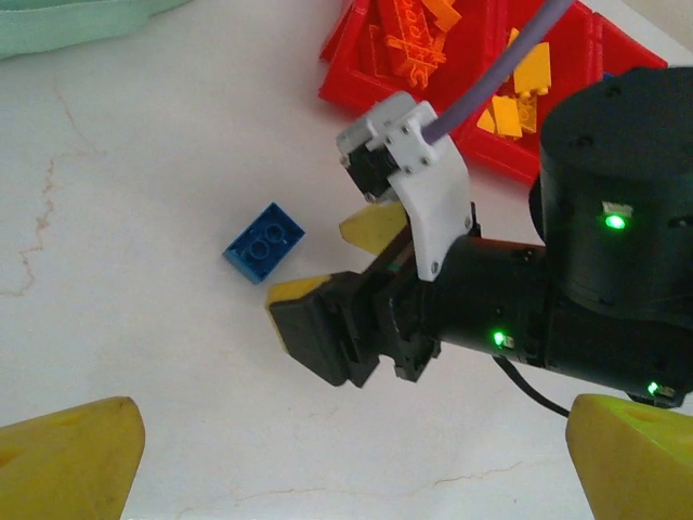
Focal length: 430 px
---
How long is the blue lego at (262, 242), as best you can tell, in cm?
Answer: Judging from the image, the blue lego at (262, 242) is about 5.1 cm long.
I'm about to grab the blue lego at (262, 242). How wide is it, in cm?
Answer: To fit around the blue lego at (262, 242), the fingers should spread 3.1 cm.
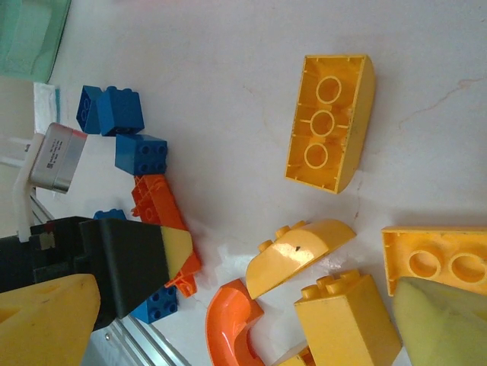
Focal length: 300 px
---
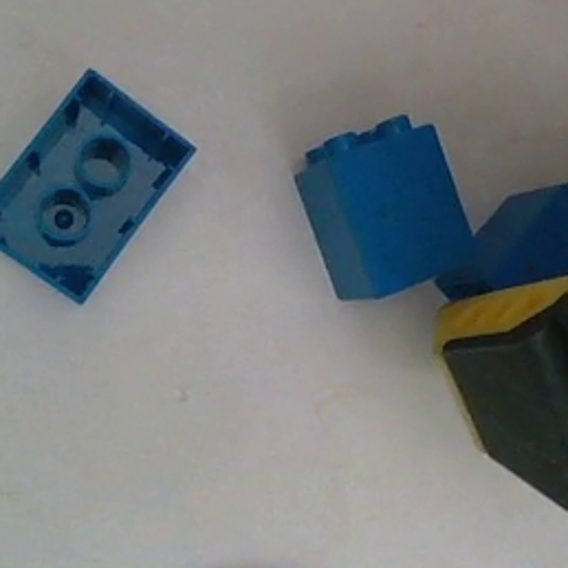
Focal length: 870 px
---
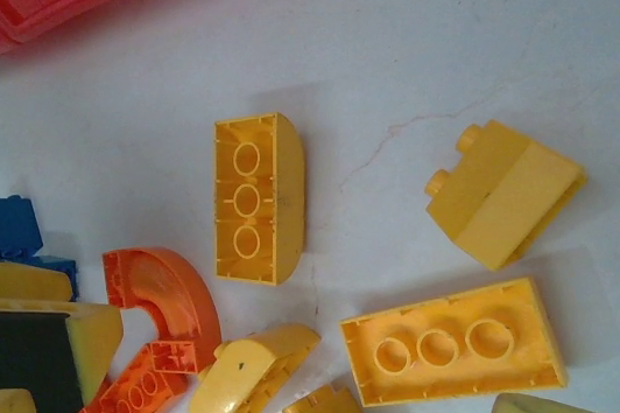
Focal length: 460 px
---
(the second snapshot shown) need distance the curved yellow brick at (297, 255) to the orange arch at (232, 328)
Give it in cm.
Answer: Measured in 3D, the distance from the curved yellow brick at (297, 255) to the orange arch at (232, 328) is 10.1 cm.
